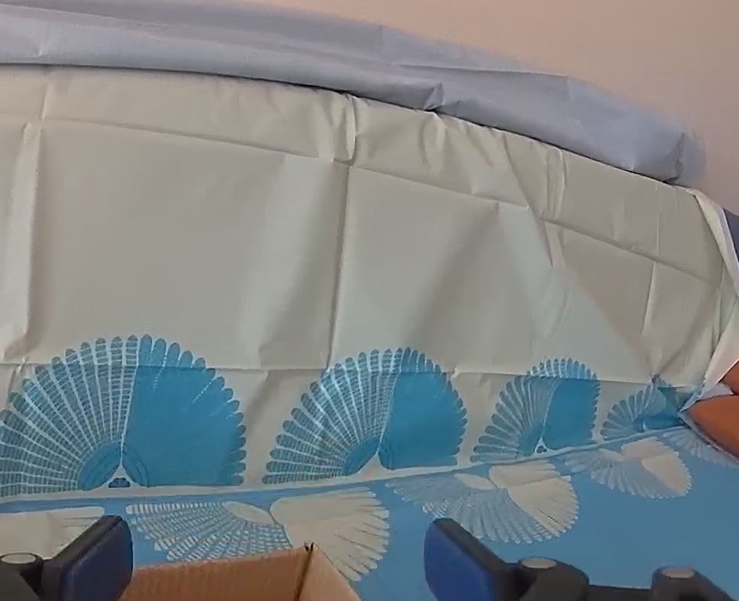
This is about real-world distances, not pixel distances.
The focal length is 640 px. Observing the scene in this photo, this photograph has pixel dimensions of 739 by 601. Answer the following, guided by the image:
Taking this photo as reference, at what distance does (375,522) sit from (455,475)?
0.17m

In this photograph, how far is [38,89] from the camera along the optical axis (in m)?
0.50

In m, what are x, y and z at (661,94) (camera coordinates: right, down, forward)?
(0.613, -0.437, 1.183)

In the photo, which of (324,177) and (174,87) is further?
(324,177)

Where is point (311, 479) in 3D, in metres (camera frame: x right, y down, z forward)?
(-0.064, 0.201, 0.699)

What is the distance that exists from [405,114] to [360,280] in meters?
0.21

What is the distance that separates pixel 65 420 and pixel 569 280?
68.7 cm

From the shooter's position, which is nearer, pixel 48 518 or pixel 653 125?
pixel 48 518

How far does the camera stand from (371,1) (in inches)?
31.64

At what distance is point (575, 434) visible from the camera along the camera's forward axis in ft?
3.12

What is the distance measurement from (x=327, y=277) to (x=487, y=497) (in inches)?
13.31

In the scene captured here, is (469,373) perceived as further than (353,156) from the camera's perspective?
Yes

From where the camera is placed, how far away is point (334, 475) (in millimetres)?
714

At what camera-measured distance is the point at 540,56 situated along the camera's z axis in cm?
98.0

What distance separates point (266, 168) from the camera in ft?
2.07

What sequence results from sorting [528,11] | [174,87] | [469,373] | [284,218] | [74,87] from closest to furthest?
[74,87], [174,87], [284,218], [469,373], [528,11]

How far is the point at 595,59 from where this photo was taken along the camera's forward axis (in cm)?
105.5

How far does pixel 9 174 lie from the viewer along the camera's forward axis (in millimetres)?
488

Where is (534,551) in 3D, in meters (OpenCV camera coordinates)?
(0.193, 0.277, 0.667)

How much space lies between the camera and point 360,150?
27.26 inches

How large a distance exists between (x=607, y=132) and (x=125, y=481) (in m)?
0.88

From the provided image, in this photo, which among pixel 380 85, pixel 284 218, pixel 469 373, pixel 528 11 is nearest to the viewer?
pixel 284 218

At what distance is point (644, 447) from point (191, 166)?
0.85 meters
